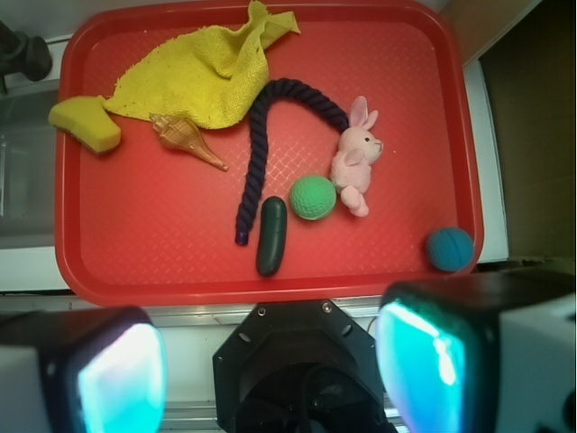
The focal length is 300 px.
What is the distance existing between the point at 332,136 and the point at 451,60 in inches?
5.78

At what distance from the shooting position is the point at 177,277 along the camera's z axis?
0.916 feet

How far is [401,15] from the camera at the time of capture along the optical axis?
29.4 cm

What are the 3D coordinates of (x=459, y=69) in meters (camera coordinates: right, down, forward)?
(0.188, -0.153, 0.286)

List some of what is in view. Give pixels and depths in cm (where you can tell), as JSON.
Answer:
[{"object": "red tray", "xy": [161, 262], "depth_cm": 28.0}, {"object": "rope", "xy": [261, 149]}]

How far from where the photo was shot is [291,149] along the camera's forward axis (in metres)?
0.289

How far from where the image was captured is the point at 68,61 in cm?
27.9

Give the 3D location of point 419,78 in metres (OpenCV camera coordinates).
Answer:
(0.149, -0.146, 0.295)

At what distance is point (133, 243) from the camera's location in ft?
0.920

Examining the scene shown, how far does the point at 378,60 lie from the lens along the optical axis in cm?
29.6

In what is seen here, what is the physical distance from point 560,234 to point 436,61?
0.205 m

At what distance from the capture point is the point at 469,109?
0.296 m

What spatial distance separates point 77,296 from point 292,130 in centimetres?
26.5

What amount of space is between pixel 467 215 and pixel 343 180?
0.129 m

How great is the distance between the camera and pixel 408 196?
11.30 inches
